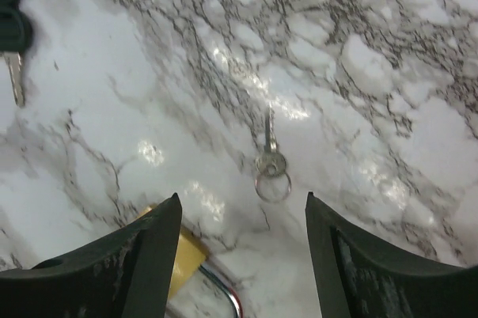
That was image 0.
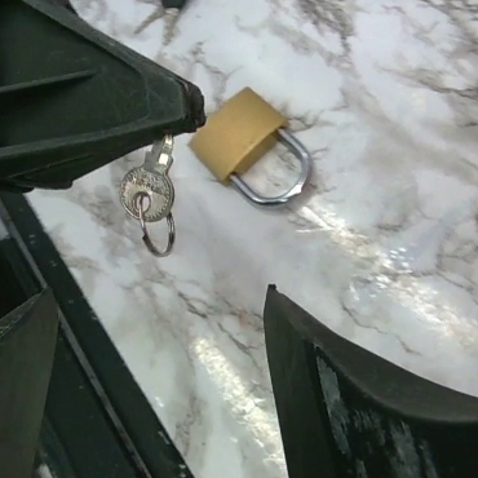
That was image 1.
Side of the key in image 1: left.
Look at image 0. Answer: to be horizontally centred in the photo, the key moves right.
